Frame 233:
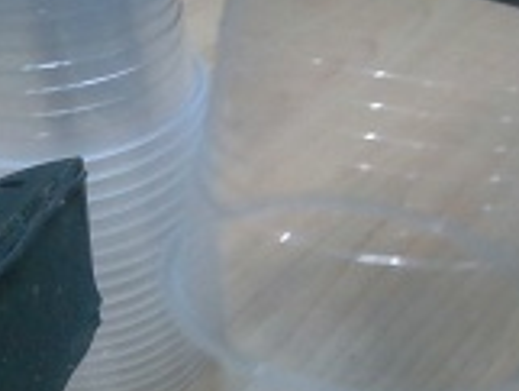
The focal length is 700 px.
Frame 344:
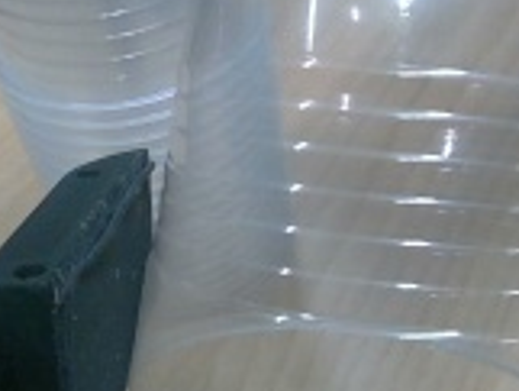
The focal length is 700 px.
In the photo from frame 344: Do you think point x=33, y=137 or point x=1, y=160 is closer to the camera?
point x=33, y=137

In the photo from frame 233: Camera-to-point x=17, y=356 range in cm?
8.0 centimetres

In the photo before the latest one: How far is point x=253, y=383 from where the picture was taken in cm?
21.4 centimetres

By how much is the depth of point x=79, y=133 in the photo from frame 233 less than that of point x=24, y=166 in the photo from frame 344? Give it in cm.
13.6 centimetres

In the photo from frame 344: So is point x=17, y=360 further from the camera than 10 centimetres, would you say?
nope

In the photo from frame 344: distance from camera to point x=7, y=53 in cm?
16.0 centimetres

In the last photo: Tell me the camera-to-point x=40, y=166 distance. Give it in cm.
18.2 centimetres

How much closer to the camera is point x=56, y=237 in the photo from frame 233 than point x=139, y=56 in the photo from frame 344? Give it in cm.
6.1 centimetres

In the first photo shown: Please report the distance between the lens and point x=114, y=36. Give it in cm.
14.4 centimetres

